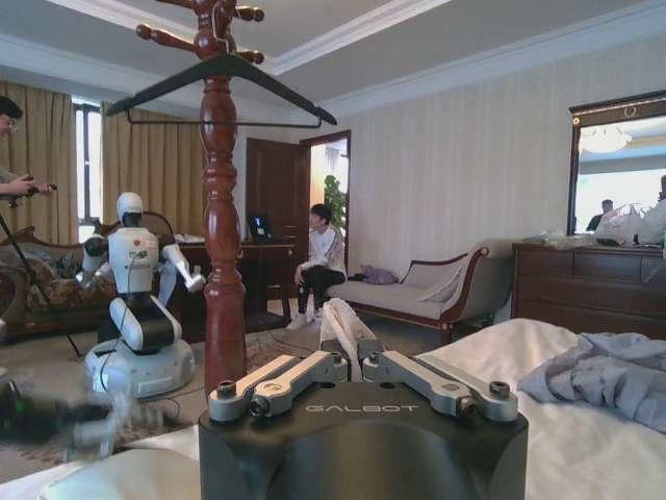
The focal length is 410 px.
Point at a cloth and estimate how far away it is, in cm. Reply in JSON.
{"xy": [317, 278], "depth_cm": 396.3}
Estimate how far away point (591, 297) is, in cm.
259.6
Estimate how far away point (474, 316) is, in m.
3.141
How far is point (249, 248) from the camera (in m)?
3.539
